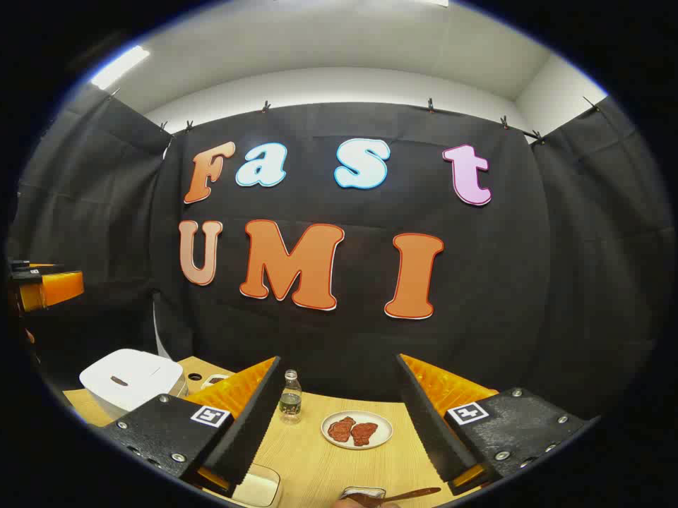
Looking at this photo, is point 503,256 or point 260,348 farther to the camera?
point 260,348

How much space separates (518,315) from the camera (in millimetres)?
600

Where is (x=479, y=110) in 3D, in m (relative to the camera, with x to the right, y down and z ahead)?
(0.677, -0.789, 0.708)

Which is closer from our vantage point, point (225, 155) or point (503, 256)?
point (503, 256)

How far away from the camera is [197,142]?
31.87 inches

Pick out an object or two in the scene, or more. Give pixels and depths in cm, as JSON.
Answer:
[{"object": "plate", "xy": [357, 429], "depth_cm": 44.3}, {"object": "small bottle", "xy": [289, 396], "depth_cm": 46.4}]

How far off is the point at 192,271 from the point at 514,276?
49.70 inches

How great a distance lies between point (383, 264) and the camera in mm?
706

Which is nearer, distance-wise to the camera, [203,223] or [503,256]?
[503,256]

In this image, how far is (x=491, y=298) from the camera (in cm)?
63.2

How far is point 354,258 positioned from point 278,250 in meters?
0.261

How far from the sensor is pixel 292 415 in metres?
0.459

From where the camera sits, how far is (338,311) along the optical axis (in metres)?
0.719

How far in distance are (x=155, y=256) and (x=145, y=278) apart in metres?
0.121

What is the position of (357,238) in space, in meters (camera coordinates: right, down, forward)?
(0.060, -0.055, 0.723)

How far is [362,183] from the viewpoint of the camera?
0.732 m

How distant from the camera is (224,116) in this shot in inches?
32.07

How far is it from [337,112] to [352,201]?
472 millimetres
